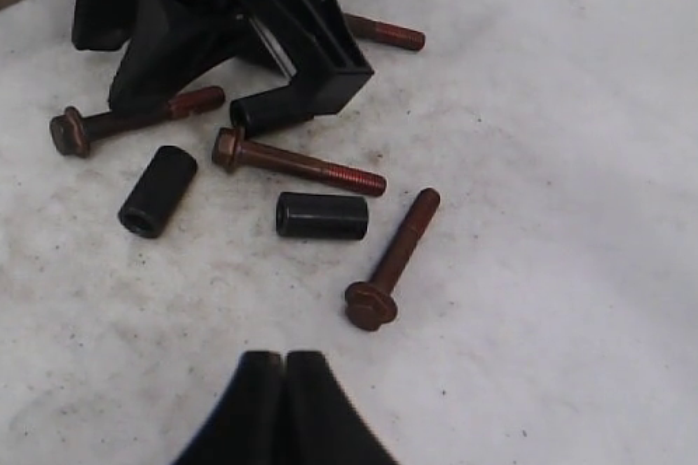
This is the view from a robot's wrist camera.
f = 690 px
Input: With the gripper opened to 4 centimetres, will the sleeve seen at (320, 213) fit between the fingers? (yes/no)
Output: Yes.
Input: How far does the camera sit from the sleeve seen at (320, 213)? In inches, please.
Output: Approx. 10.5 inches.
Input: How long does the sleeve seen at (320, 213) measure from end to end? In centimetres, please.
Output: Approx. 3.6 centimetres.
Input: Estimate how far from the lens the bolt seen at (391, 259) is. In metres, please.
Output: Approx. 0.269 metres.
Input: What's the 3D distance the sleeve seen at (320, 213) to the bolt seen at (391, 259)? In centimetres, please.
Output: Approx. 3.3 centimetres.
